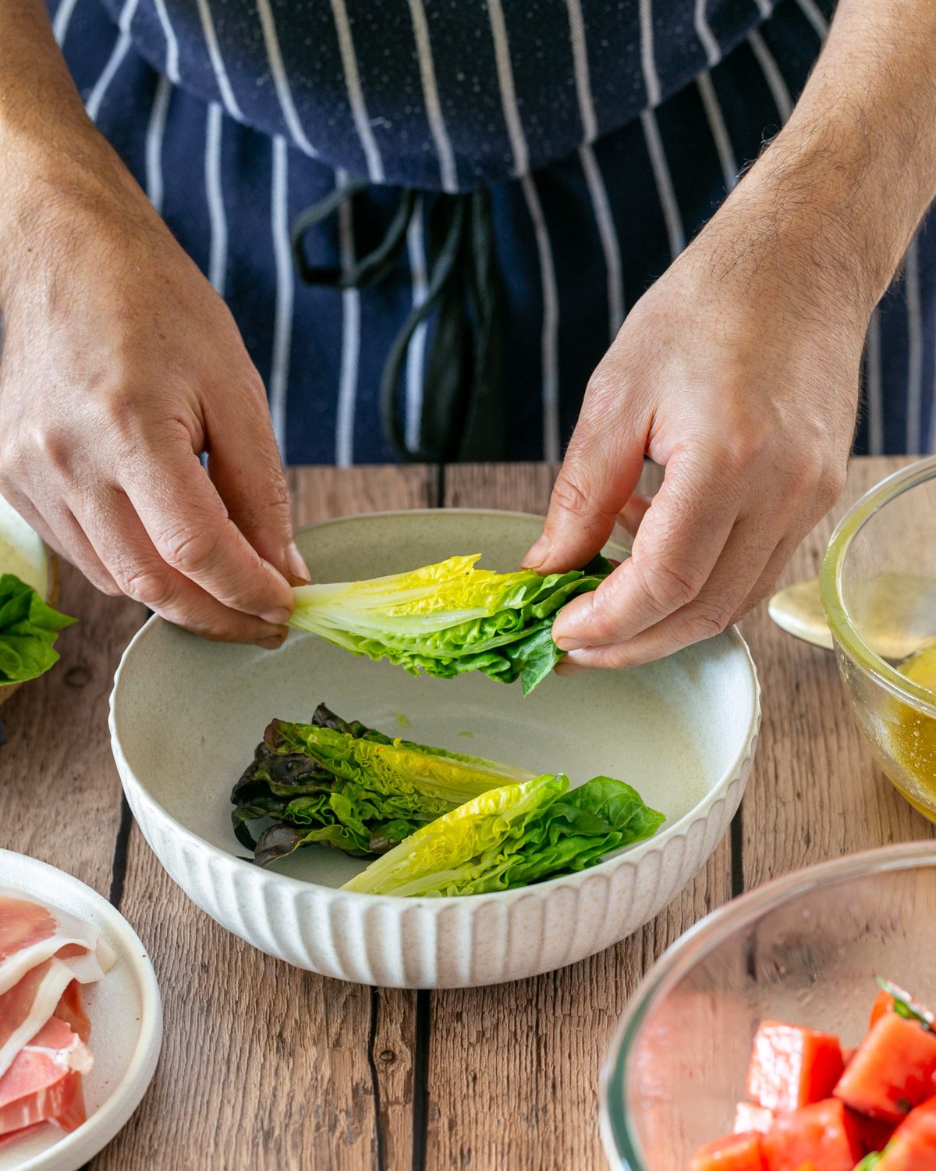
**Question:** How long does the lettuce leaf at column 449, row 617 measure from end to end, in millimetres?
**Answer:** Around 102 millimetres long.

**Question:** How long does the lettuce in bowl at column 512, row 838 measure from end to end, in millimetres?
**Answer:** Around 97 millimetres long.

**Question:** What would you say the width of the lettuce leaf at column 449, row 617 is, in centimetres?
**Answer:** I'd estimate 3.9 centimetres.

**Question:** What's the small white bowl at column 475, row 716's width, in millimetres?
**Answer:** Approximately 204 millimetres.

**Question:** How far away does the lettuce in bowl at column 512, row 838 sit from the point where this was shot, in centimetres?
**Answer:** Somewhere near 59.6 centimetres.

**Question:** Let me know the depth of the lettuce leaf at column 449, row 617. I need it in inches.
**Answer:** 25.4 inches from the camera.

